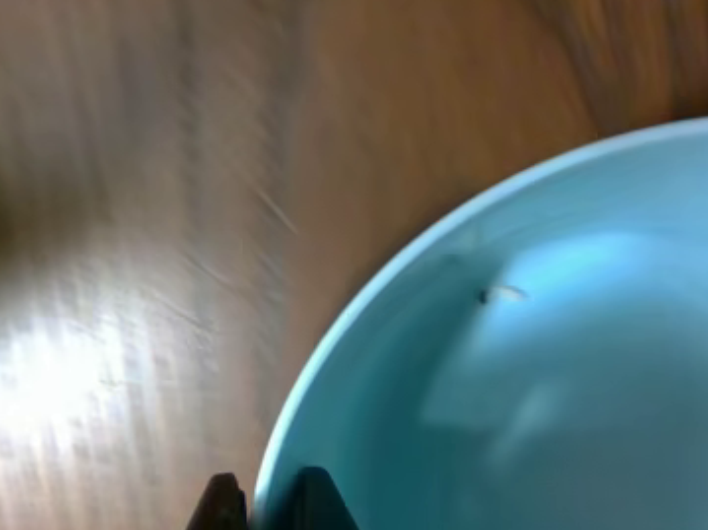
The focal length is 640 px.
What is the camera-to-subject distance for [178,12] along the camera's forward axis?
0.129m

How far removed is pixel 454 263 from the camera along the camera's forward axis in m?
0.114

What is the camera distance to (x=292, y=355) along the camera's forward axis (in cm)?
13.0

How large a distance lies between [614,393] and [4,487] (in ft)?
0.428

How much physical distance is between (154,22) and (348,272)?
65mm

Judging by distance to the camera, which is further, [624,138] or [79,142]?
[79,142]

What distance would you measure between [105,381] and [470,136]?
0.091 metres

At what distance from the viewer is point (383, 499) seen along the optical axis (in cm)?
11.9

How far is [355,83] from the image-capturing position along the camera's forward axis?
12.7cm

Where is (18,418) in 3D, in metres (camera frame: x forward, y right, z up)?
(0.135, -0.076, -0.035)

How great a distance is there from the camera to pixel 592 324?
0.389 ft

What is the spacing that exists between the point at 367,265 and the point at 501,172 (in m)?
0.031

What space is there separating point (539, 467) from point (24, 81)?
5.16 inches

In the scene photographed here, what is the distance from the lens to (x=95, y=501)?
13.5cm

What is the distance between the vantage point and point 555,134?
0.409ft

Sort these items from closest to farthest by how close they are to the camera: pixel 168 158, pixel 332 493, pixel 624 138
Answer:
pixel 332 493 → pixel 624 138 → pixel 168 158

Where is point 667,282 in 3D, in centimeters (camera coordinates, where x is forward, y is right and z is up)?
(11.7, 5.3, -0.3)

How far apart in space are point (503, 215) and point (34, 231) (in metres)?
0.097

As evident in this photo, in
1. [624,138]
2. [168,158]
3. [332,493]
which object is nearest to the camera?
[332,493]

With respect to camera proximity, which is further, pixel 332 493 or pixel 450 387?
pixel 450 387

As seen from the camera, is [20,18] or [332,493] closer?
[332,493]

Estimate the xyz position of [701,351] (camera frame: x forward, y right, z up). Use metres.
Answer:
(0.119, 0.060, -0.015)

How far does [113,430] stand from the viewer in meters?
0.134
